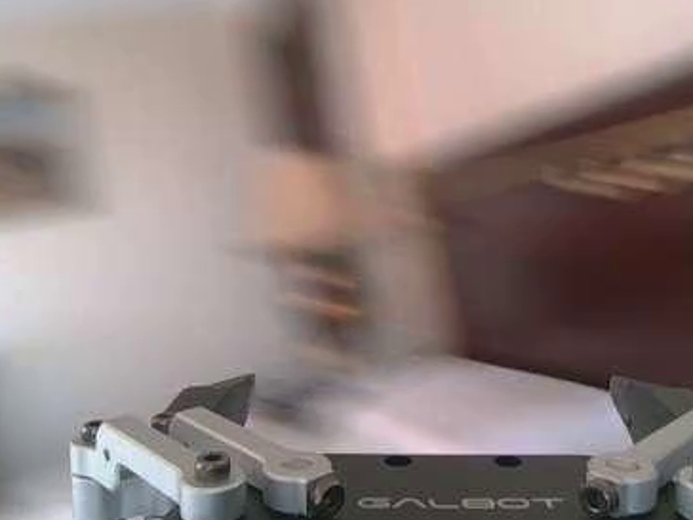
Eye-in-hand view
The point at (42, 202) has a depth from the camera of 328 centimetres.
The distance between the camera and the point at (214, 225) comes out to 357 centimetres.
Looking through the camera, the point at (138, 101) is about 342 centimetres away.
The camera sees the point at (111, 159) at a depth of 341 centimetres.
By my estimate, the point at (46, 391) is 332 centimetres from the camera.
